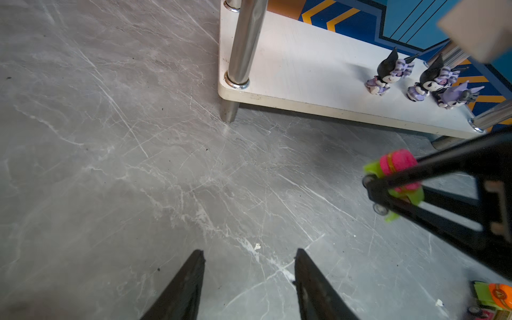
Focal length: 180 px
The purple figurine at column 393, row 69: how far in front of the fingers, along the direction the hand points (mm)? Use a full sentence.

The axial distance from the jaws to the purple figurine at column 393, row 69 is 213 mm.

State the gripper-frame displacement from the fingertips to the black-purple figurine at column 438, row 78. Use mm. Use a full sentence.

Using the gripper's own axes, the move from the fingertips to the black-purple figurine at column 438, row 78 is 284 mm to the right, 65 mm up and 229 mm forward.

Robot, how far up or down in your own frame do you need to shift to line up with the purple figurine at column 393, row 69 (mm)? Use a full sentence.

Aligning the fingers with the purple figurine at column 393, row 69, as seen in the wrist camera, takes a vertical move of 77 mm up.

Tell me which way, left or right, the TCP should go for the purple figurine at column 393, row 69. Use a full sentence.

In this image, the purple figurine at column 393, row 69 sits on the gripper's right.

